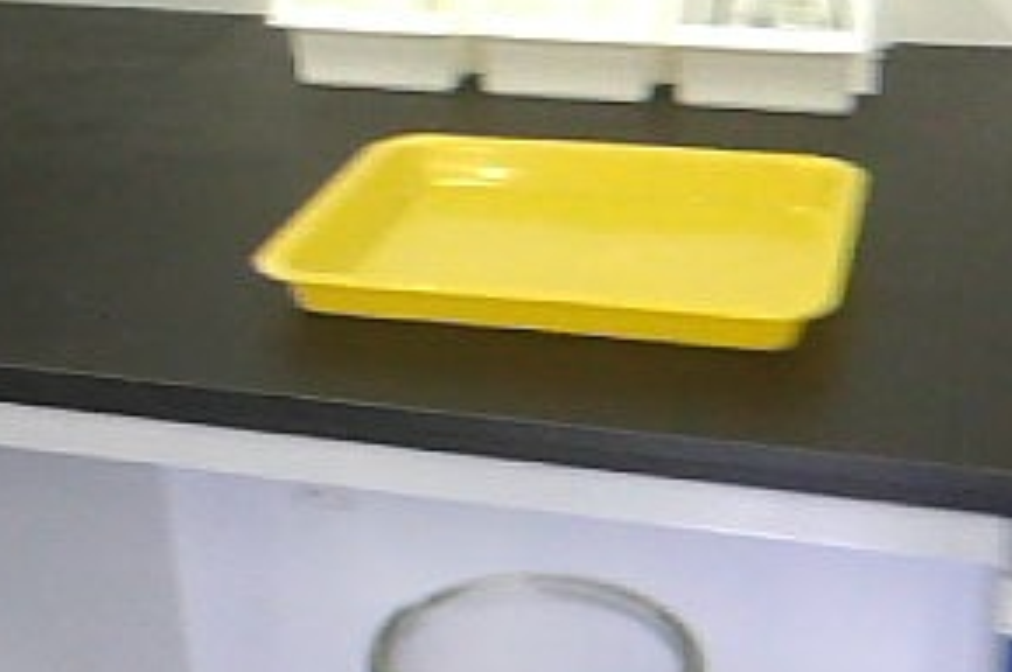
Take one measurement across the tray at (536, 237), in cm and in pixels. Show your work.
Physical size ≈ 34.1 cm
Edges: (287, 222), (850, 256)
Size in the image = √((850 - 287)² + (256 - 222)²) = 564 px
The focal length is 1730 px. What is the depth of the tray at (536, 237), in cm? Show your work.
Distance = focal length × physical size / size in the image = 1730 × 34.1 / 564 = 104.6 cm
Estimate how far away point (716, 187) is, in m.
1.15
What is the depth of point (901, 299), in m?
1.01
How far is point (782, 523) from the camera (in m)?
0.87
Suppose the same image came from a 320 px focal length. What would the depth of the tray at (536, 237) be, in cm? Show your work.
Distance = focal length × physical size / size in the image = 320 × 34.1 / 564 = 19.3 cm
